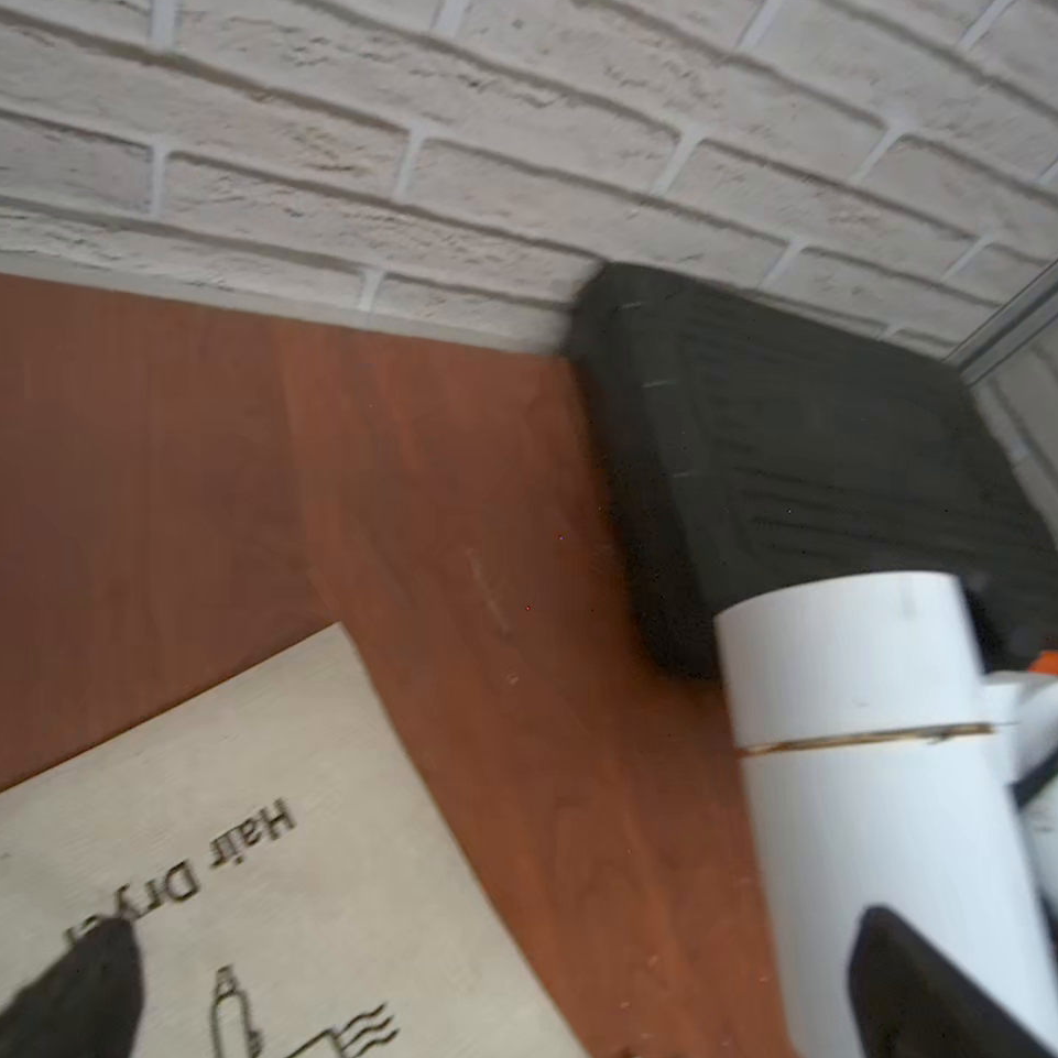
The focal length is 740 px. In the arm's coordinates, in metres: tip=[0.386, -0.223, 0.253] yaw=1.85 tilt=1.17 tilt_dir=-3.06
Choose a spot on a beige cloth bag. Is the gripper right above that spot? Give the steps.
Beige cloth bag: pixel (352, 1021)
Where the gripper would land: (236, 1057)
Offset right in the picture ≈ 0.042 m
Offset up in the picture ≈ 0.012 m
Picture right, in the arm's axes = (cos(yaw), sin(yaw)) = (cos(1.85), sin(1.85)) = (-0.276, 0.961)
Picture up, in the arm's axes = (-sin(yaw), cos(yaw)) = (-0.961, -0.276)
Move = offset right × picture right + offset up × picture up = 0.042 × (-0.276, 0.961) + 0.012 × (-0.961, -0.276) = (-0.023, 0.037) m
New position = tip + move = (0.386, -0.223) + (-0.023, 0.037) = (0.363, -0.186) m
Length of the move = √((-0.023)² + 0.037²) = 0.044 m
Lined up (within 0.02 m)? 0.044 ≥ 0.02, so no
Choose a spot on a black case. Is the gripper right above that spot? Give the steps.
Black case: pixel (799, 451)
Where the gripper would land: (236, 1057)
Offset right in the picture ≈ 0.285 m
Offset up in the picture ≈ 0.309 m
Picture right, in the arm's axes = (cos(yaw), sin(yaw)) = (cos(1.85), sin(1.85)) = (-0.276, 0.961)
Picture up, in the arm's axes = (-sin(yaw), cos(yaw)) = (-0.961, -0.276)
Move = offset right × picture right + offset up × picture up = 0.285 × (-0.276, 0.961) + 0.309 × (-0.961, -0.276) = (-0.376, 0.189) m
New position = tip + move = (0.386, -0.223) + (-0.376, 0.189) = (0.010, -0.034) m
Length of the move = √((-0.376)² + 0.189²) = 0.421 m
Lined up (within 0.02 m)? 0.421 ≥ 0.02, so no
